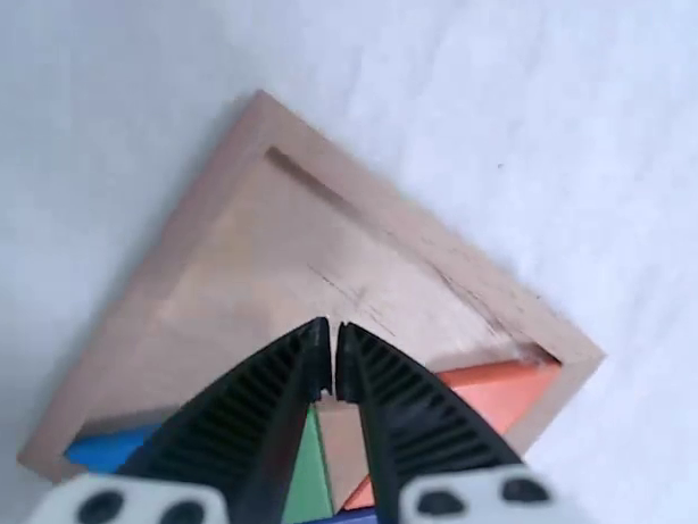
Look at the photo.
[INFO] estimated depth of the tray floor at (264,254): 13.3 centimeters
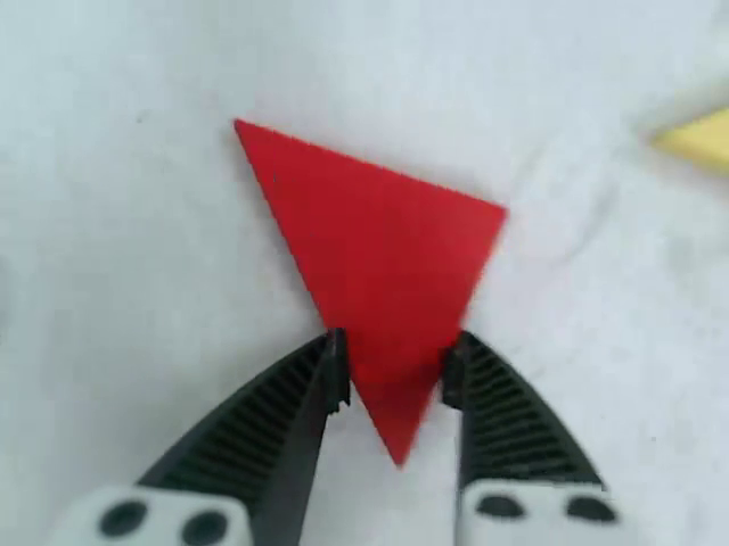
[INFO] estimated depth of the red triangle at (376,250): 13.4 centimeters
